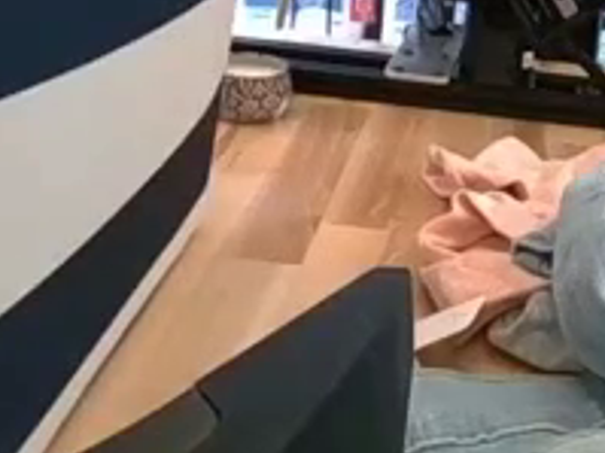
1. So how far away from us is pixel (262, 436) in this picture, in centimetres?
7.0 centimetres
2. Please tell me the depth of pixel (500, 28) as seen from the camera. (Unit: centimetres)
78.4 centimetres
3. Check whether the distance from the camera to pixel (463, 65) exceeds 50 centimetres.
yes
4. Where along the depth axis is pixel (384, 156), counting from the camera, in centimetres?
74.1 centimetres
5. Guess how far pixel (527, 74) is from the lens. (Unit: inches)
32.2 inches
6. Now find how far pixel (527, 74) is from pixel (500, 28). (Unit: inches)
2.2 inches
